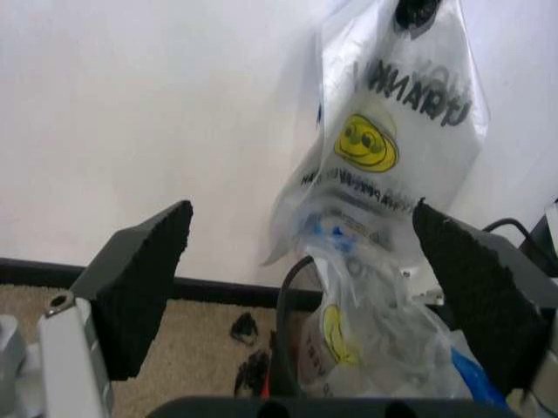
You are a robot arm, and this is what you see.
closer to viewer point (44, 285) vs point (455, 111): point (455, 111)
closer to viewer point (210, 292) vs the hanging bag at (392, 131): hanging bag at (392, 131)
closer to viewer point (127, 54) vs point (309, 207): point (127, 54)
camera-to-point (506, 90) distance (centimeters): 48.0
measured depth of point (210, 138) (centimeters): 45.9
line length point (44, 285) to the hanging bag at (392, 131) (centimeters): 69.4
